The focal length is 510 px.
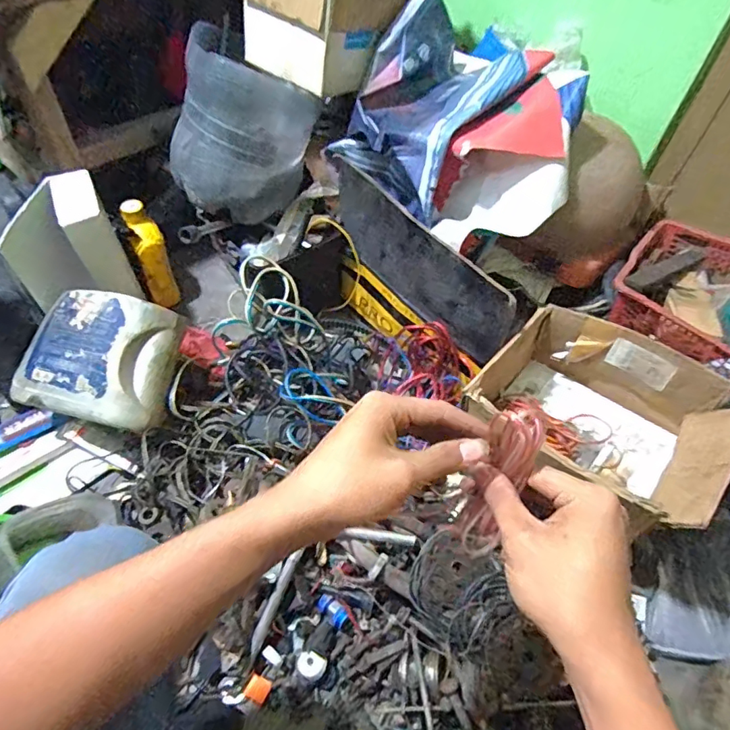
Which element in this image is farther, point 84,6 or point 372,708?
point 84,6

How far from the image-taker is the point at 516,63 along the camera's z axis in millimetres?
735

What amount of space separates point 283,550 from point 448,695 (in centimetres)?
47.2

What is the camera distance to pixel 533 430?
0.335 metres

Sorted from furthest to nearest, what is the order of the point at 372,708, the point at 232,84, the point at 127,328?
the point at 232,84 → the point at 127,328 → the point at 372,708

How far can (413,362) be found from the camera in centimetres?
92.5

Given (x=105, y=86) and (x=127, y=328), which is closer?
(x=127, y=328)

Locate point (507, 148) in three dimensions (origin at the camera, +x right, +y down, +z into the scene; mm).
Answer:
(193, -293, 694)

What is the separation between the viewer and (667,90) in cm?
80.5

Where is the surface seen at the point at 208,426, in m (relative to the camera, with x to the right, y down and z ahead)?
(-0.246, 0.097, 0.807)

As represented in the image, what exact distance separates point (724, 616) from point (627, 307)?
0.480 m

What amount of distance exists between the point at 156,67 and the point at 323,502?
0.979 meters

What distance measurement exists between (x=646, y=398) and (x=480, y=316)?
0.276 metres

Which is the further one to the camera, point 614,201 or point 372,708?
point 614,201

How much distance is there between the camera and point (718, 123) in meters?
0.783

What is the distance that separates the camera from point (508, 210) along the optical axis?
732 mm

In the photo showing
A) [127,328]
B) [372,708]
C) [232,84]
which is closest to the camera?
[372,708]

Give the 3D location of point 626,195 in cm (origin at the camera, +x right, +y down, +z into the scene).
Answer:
(41.3, -26.7, 80.9)

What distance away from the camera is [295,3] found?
79.0 centimetres

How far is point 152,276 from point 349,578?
683 mm

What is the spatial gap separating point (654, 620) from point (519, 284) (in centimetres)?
55.8

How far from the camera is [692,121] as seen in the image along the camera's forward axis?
802mm

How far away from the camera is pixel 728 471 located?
605 mm
